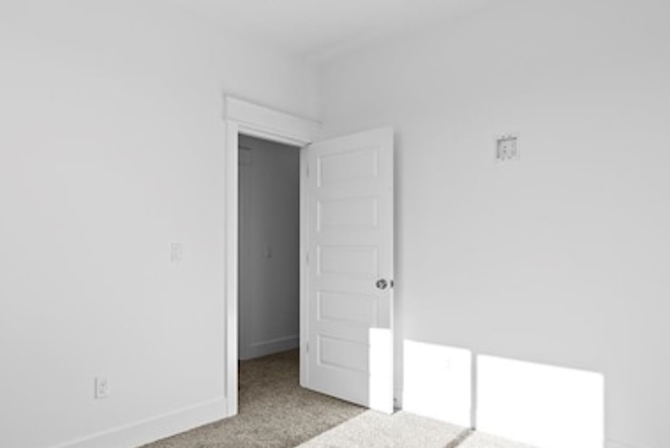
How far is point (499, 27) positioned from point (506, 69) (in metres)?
0.30

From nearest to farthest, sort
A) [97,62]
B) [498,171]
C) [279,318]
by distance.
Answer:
[97,62] → [498,171] → [279,318]

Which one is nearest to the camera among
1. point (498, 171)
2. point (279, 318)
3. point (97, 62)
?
point (97, 62)

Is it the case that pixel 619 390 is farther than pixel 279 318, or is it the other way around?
pixel 279 318

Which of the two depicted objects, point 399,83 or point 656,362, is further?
point 399,83

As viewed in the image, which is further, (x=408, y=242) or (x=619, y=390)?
(x=408, y=242)

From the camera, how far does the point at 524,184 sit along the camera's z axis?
326 cm

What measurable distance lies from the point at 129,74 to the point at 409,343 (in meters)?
2.68

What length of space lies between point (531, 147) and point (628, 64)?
628mm

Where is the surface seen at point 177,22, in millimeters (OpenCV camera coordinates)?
(-1066, -1340, 3238)

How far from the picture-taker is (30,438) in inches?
91.7

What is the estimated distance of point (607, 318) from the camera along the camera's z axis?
115 inches

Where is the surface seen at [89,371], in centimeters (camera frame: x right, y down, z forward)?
(-142, 85, 261)

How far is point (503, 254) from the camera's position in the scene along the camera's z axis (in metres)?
3.31

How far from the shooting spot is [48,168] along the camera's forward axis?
2.49 meters

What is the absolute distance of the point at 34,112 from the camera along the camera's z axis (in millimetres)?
2445

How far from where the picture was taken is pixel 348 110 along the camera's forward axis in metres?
4.14

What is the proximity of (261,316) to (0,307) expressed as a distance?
345 centimetres

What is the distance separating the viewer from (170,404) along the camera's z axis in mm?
3023

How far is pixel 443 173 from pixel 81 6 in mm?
2533

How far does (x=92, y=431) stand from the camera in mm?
2598

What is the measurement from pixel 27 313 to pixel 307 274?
2.26 metres

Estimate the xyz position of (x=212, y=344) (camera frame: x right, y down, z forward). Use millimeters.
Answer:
(-877, 858, 3330)
